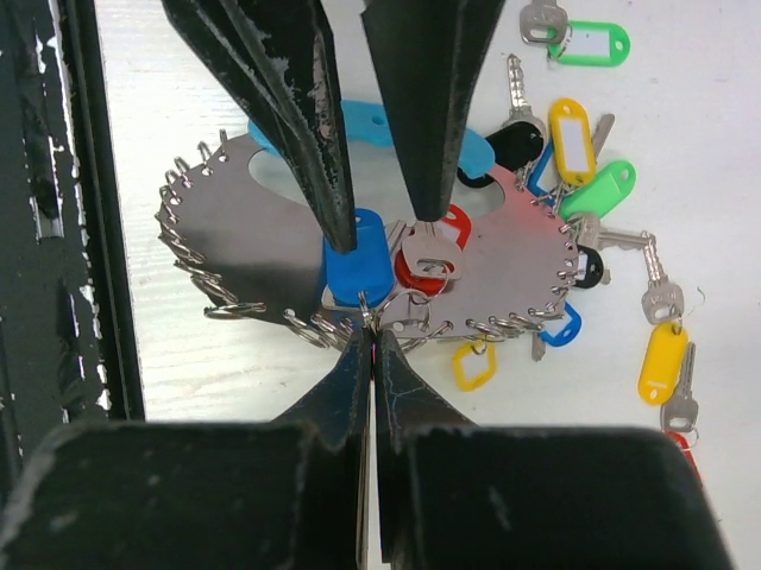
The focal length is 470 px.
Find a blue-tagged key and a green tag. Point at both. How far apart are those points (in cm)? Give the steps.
Blue-tagged key: pixel (354, 272), depth ≈ 14.9 cm
Green tag: pixel (601, 44), depth ≈ 24.6 cm
Offset in the image plane ≈ 17.8 cm
Depth offset = 24.6 - 14.9 = 9.7 cm
Distance = √(offset in the image plane² + depth offset²) = √(17.8² + 9.7²) = 20.3 cm
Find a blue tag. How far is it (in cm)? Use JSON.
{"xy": [572, 329], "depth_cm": 24.8}
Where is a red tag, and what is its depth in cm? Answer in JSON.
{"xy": [416, 282], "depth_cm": 16.4}
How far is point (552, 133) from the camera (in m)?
0.242
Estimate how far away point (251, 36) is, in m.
0.077
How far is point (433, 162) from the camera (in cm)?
11.5
